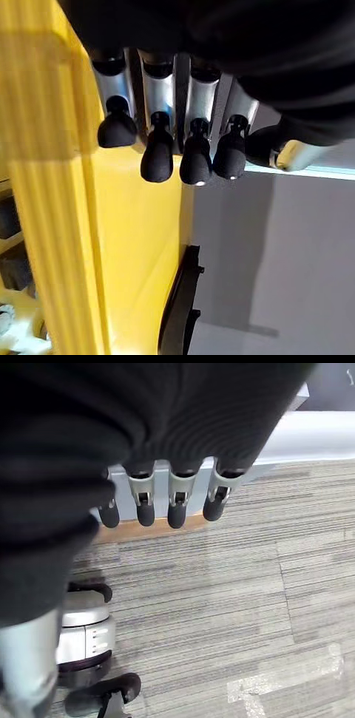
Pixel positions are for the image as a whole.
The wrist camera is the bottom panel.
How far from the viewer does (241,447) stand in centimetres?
9.5

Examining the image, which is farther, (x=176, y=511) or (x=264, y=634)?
(x=264, y=634)

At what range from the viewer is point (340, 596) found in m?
0.811

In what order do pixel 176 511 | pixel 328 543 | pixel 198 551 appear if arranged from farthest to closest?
pixel 328 543
pixel 198 551
pixel 176 511

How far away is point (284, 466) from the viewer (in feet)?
2.686

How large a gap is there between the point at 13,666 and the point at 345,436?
238mm

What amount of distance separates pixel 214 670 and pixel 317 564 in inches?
18.12

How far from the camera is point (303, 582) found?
782mm

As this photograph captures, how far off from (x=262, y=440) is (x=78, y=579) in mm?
599

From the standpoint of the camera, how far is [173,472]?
5.01 inches

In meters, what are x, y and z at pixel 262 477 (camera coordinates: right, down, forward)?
(0.262, -0.194, 0.791)

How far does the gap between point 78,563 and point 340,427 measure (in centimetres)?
58.1

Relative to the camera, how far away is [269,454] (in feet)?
0.601

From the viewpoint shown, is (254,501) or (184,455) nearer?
(184,455)

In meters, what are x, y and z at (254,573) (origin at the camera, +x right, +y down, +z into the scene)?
(0.228, 0.100, 0.742)

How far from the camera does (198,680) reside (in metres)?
0.653

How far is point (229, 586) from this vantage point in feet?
2.342
